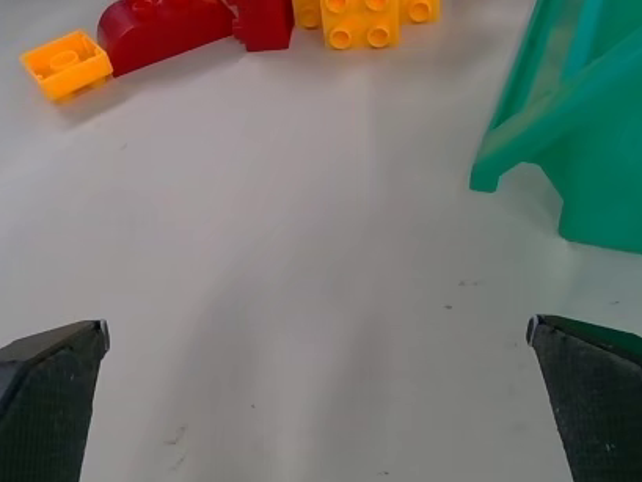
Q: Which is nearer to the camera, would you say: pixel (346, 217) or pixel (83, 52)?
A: Pixel (346, 217)
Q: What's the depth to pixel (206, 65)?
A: 10.7 inches
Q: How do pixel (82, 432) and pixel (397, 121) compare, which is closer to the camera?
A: Pixel (82, 432)
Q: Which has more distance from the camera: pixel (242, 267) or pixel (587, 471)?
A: Pixel (242, 267)
